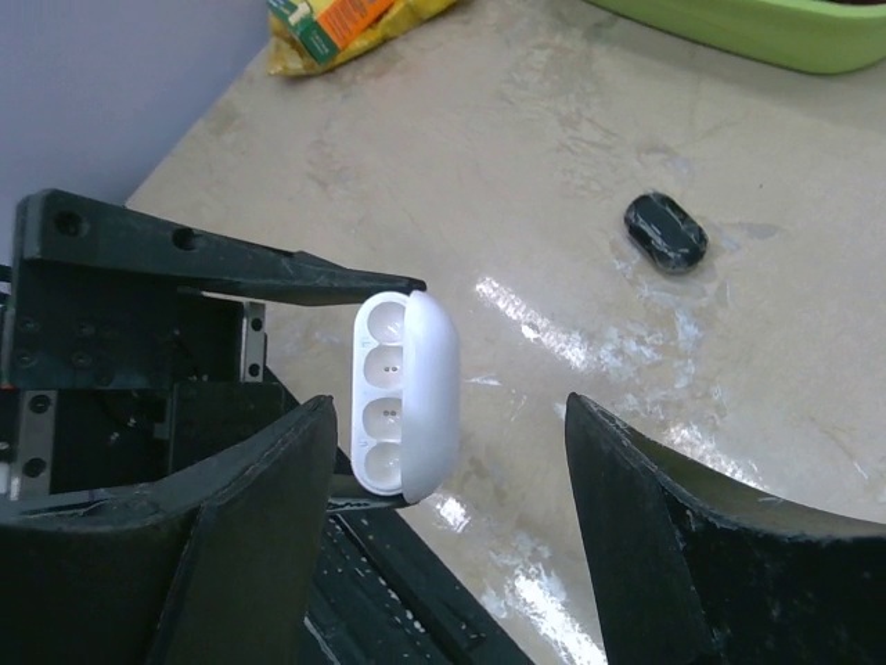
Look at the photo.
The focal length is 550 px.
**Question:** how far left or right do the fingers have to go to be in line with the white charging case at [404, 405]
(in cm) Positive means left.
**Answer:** +1.4

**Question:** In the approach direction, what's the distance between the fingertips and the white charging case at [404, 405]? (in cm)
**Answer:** 1.5

